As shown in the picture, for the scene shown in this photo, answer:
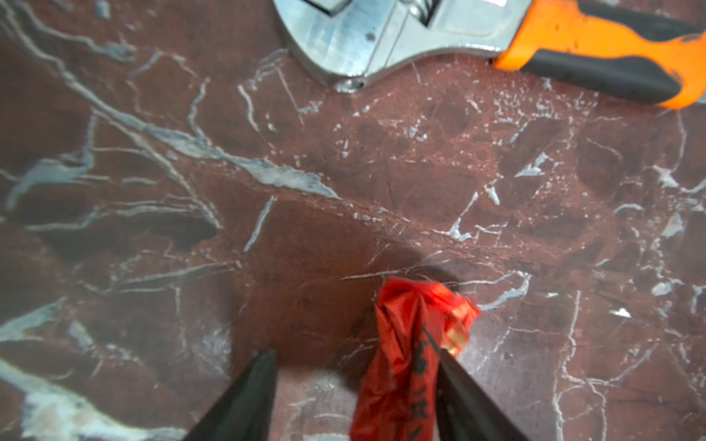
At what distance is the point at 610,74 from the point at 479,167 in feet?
0.191

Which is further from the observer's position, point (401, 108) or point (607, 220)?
point (607, 220)

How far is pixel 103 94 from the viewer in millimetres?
78

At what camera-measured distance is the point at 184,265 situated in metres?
0.088

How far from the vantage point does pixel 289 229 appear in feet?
0.306

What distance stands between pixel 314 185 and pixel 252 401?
67mm

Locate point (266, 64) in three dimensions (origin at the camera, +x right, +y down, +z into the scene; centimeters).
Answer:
(-2.9, -5.0, 8.5)

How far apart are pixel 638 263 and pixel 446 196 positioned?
0.377 ft

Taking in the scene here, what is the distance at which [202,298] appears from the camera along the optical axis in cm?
9.1

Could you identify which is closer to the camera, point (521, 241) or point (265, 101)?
point (265, 101)

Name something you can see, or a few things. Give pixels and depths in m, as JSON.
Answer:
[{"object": "orange-handled wrench", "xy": [382, 34], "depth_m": 0.079}]

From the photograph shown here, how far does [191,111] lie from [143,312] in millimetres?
68

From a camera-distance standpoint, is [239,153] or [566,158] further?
[566,158]

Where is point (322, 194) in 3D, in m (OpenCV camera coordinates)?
(-0.011, -0.009, 0.094)

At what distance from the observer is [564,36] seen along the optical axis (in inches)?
3.50

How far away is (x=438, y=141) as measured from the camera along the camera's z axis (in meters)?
0.099

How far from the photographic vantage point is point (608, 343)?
13.0cm

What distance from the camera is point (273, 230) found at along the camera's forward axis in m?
0.092
